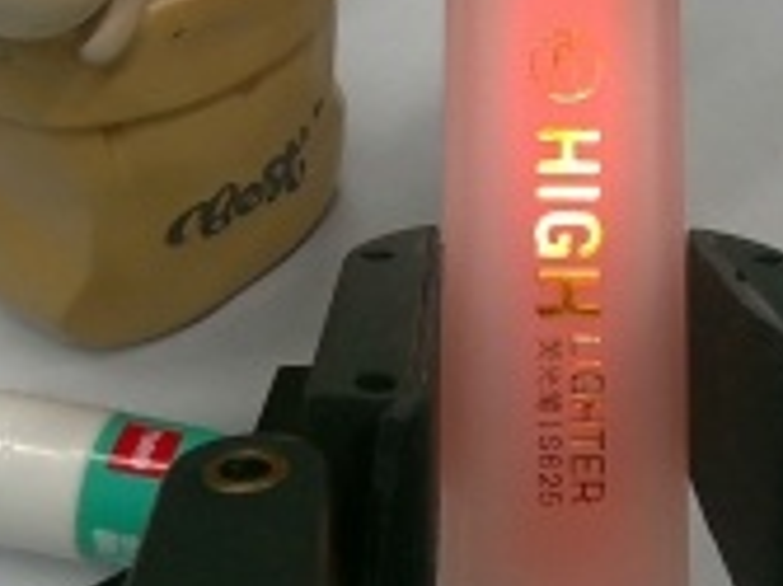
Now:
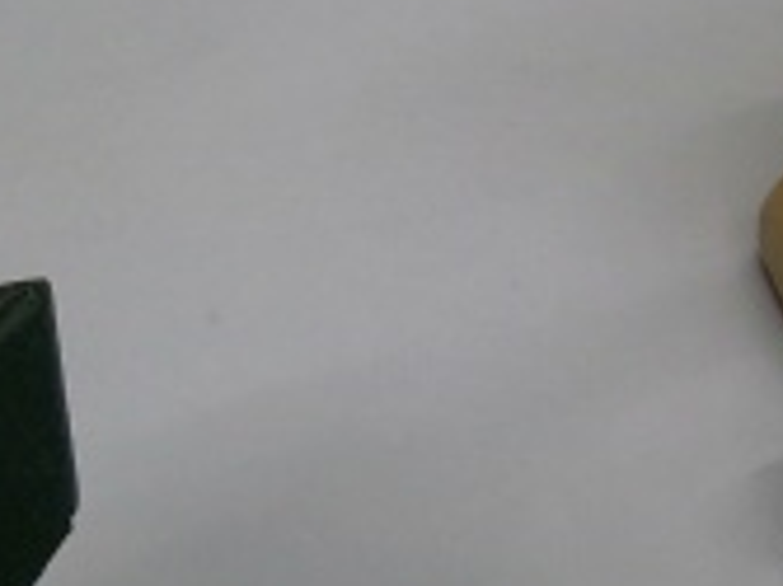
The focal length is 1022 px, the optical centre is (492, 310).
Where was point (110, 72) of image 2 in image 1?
out of view
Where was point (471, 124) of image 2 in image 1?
out of view
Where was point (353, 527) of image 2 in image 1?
out of view
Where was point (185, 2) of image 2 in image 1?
out of view
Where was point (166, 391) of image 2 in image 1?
out of view
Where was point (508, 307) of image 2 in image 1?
out of view
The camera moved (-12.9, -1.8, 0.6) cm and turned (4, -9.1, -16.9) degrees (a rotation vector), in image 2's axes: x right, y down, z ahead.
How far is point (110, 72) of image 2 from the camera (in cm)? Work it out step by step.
Same point in image 1: out of view, so can't triangulate
Estimated depth ≈ 23.3 cm
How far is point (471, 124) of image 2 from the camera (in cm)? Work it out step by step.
Same point in image 1: out of view, so can't triangulate
Estimated depth ≈ 24.2 cm
